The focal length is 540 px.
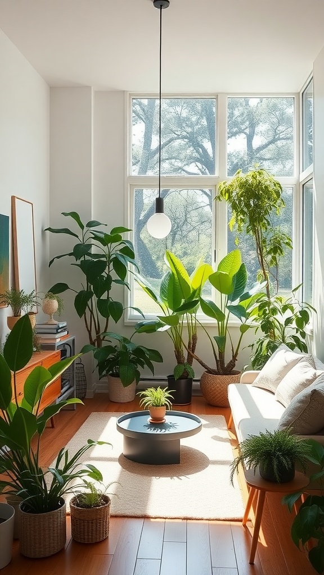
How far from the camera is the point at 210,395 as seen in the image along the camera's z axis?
5418 mm

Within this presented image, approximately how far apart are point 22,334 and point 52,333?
2303mm

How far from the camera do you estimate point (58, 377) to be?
4699mm

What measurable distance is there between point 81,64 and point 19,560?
169 inches

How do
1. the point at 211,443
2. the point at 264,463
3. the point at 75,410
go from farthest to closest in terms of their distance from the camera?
the point at 75,410
the point at 211,443
the point at 264,463

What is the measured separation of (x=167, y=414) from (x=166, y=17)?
303cm

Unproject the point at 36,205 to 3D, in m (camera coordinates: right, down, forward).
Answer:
(-1.27, -0.82, 5.43)

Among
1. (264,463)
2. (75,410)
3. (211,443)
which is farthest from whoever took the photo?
(75,410)

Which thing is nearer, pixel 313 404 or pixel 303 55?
pixel 313 404

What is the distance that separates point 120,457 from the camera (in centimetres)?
386

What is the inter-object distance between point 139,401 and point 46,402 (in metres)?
1.48

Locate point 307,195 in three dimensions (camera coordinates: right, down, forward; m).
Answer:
(1.52, -0.96, 5.61)

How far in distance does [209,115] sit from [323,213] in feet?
6.99

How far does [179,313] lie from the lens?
5285 mm

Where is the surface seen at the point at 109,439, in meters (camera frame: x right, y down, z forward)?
(-0.41, 1.21, 4.29)

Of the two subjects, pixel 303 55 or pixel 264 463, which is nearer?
pixel 264 463

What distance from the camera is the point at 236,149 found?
6.01m

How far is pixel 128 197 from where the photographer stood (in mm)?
6027

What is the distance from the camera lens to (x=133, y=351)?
5547mm

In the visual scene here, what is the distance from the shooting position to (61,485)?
8.48 feet

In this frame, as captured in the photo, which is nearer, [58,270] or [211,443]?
[211,443]

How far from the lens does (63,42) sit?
461cm

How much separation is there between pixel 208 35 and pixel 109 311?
105 inches
